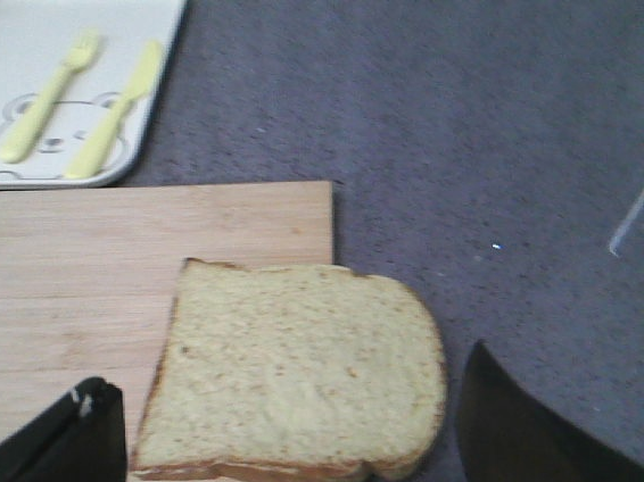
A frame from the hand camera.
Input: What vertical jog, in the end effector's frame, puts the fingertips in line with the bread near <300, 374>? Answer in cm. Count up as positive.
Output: -7.8
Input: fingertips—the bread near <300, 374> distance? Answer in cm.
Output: 15.9
